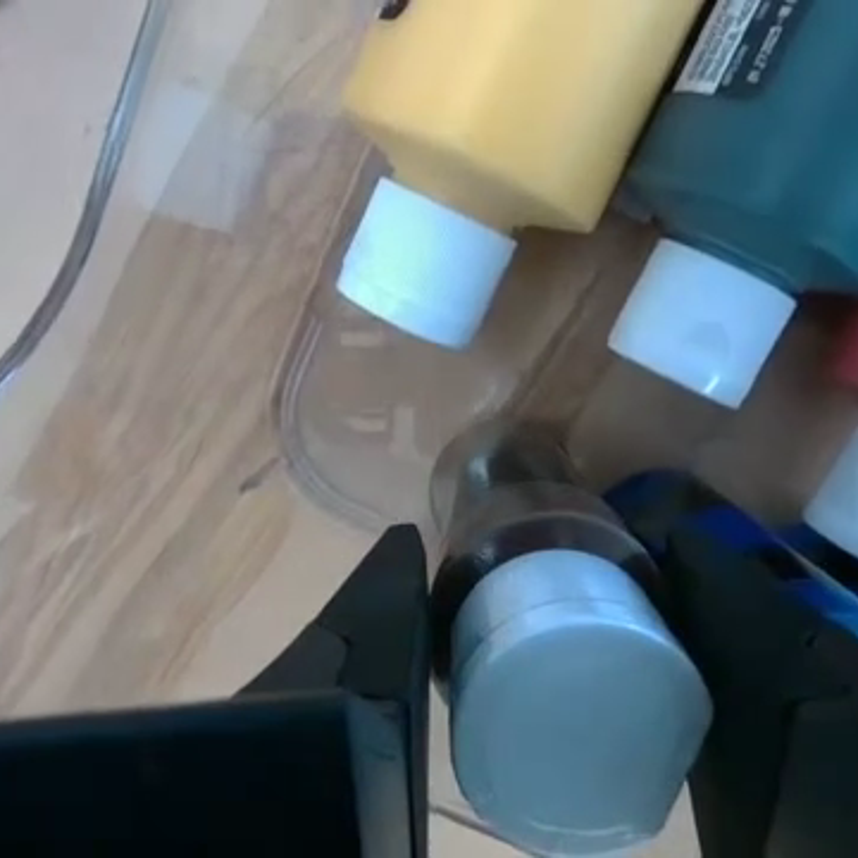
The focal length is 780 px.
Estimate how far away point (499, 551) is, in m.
0.094
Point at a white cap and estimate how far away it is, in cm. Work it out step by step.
Position in the image: (704, 318)
Endpoints: (635, 289), (767, 355)
Size in pixels = √((767 − 635)² + (355 − 289)²) = 148 px
Real size ≈ 2.6 cm
Distance = focal length × real size / size in pixels = 780 × 2.6 / 148 = 13.7 cm
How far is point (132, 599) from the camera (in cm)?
19.0
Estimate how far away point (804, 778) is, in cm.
6.4
